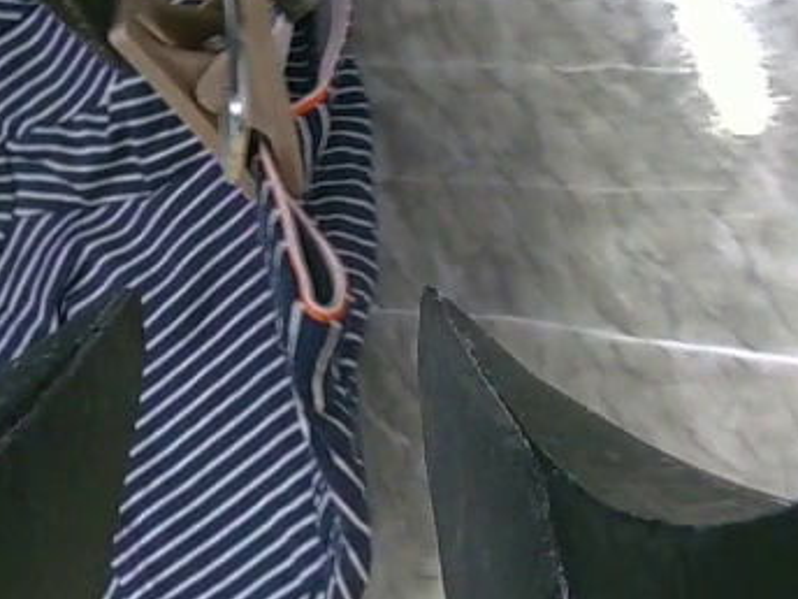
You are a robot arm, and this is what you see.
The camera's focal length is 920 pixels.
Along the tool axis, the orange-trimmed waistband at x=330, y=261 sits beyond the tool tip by 1.3 centimeters.
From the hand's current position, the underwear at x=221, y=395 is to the left.
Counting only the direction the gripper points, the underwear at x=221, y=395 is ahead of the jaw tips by 6.0 centimeters.
